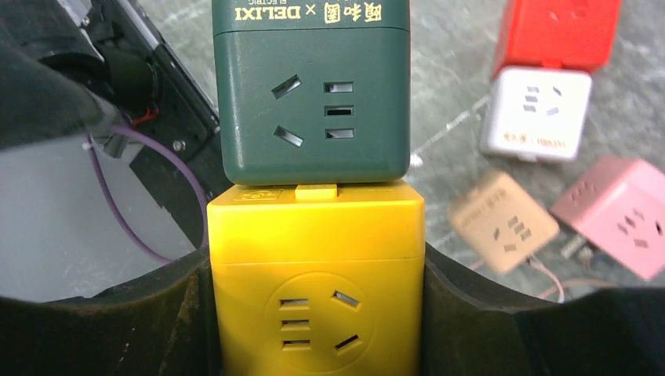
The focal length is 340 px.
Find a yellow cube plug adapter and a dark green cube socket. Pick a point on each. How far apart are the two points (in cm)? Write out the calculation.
Yellow cube plug adapter: pixel (314, 290), depth ≈ 9.0 cm
Dark green cube socket: pixel (314, 110), depth ≈ 9.2 cm
Offset across the image ≈ 4.8 cm
Depth offset = 9.2 - 9.0 = 0.2 cm
Distance = sqrt(offset across the image^2 + depth offset^2) = sqrt(4.8^2 + 0.2^2) = 4.8 cm
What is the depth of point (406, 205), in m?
0.087
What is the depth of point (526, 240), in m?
0.242
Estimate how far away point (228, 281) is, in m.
0.089
